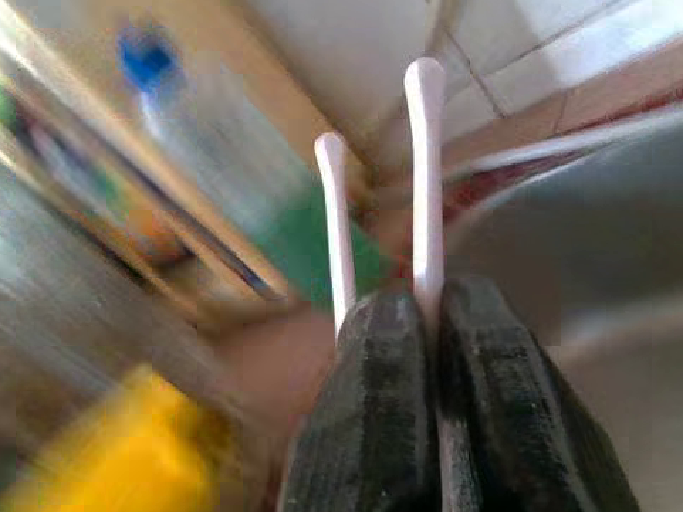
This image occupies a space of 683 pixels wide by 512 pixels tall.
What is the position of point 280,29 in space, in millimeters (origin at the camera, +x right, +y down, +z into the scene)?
(-49, -185, 475)

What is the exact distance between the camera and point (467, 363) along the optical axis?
68 millimetres

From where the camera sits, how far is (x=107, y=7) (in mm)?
357

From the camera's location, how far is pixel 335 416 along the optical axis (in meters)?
0.062

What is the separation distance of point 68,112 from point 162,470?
0.223 meters

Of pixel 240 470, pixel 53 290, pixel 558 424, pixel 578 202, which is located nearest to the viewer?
pixel 558 424

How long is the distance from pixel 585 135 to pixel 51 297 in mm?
365

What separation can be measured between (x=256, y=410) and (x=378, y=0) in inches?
11.79

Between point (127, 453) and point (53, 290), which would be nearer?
point (127, 453)

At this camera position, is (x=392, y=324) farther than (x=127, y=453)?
No

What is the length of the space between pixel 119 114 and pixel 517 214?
25.3 centimetres

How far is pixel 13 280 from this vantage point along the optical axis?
394mm

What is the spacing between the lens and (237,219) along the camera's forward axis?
13.75 inches

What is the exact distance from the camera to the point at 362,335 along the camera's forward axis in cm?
7.4

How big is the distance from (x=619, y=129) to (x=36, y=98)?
351 mm

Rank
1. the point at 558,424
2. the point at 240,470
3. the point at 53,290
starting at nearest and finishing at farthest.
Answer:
the point at 558,424, the point at 240,470, the point at 53,290

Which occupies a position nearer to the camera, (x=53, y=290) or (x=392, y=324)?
(x=392, y=324)

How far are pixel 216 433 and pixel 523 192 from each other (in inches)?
9.19

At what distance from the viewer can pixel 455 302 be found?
8.2 centimetres

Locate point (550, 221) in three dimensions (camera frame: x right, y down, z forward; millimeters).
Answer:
(134, -22, 359)

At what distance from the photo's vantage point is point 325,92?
0.491 m

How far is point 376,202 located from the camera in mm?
449

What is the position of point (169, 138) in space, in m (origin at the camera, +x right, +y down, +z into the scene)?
(-0.096, -0.066, 0.328)
